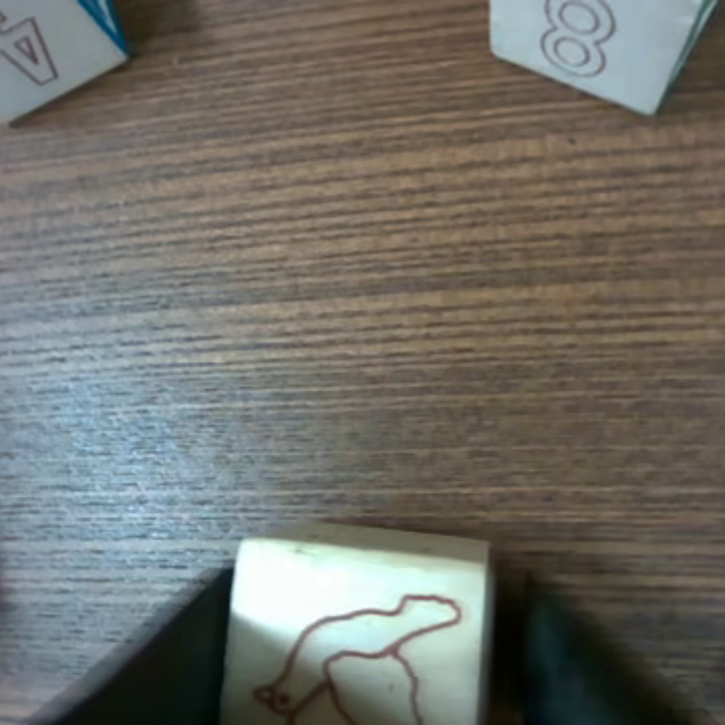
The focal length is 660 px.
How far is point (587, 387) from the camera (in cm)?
10.7
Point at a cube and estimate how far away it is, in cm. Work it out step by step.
Location: (357, 637)
Edges: (230, 624), (490, 624)
Size in pixels = 490 − 230 = 260 px
Actual size ≈ 3.1 cm
Depth = focal length × actual size ÷ size in pixels = 660 × 3.1 ÷ 260 = 7.9 cm
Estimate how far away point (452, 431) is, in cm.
10.9
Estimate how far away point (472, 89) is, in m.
0.120
